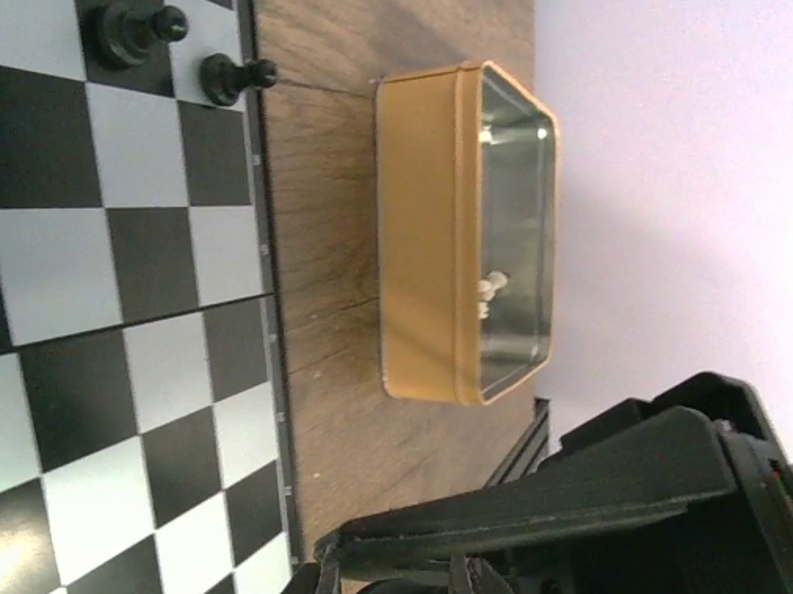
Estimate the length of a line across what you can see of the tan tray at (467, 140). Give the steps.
Real size ~ 17.3 cm
Edges: (467, 63), (467, 403)
Size in pixels = 403 - 63 = 340 px
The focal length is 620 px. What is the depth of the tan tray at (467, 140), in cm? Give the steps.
Distance = focal length * real size / size in pixels = 620 * 17.3 / 340 = 31.5 cm
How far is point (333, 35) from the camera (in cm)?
28.6
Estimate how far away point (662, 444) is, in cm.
12.2
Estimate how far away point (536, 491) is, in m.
0.112
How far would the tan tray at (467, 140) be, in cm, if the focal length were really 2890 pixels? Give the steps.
Distance = focal length * real size / size in pixels = 2890 * 17.3 / 340 = 147.1 cm
